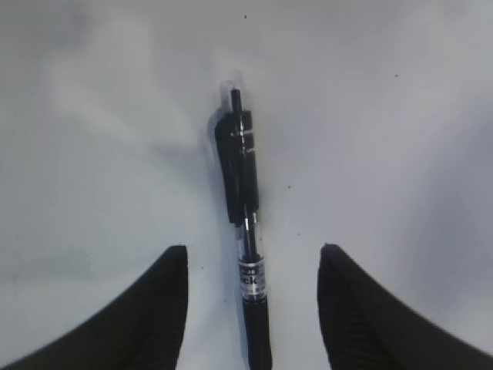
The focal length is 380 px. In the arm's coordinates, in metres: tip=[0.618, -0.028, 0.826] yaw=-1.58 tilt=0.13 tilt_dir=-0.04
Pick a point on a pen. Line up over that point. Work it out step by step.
Pen: at (244, 232)
Spot straight below the gripper: (252, 220)
Offset right in the picture ≈ -0.003 m
Offset up in the picture ≈ -0.006 m
Picture right, in the arm's axes = (cos(yaw), sin(yaw)) = (cos(-1.58), sin(-1.58)) = (-0.009, -1.000)
Picture up, in the arm's axes = (-sin(yaw), cos(yaw)) = (1.000, -0.009)
Move = offset right · picture right + offset up · picture up = -0.003 · (-0.009, -1.000) + (-0.006) · (1.000, -0.009) = (-0.006, 0.003) m
New position = tip + move = (0.618, -0.028) + (-0.006, 0.003) = (0.612, -0.025) m
Distance to move = √((-0.006)² + 0.003²) = 0.007 m
Lined up to begin with (within 0.02 m)? 0.007 < 0.02, so yes
